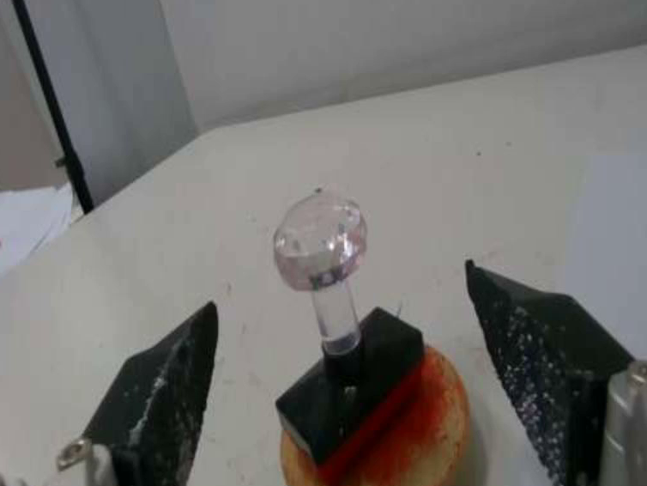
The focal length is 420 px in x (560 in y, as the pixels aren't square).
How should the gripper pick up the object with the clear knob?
Close the jaws gently around its clear handle and lift it straight up.
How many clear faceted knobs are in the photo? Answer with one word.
One
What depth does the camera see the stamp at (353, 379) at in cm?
14.1 cm
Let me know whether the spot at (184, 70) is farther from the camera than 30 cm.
yep
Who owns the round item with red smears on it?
The photo can't tell us who owns it.
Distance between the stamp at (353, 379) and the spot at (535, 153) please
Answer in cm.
22.4 cm
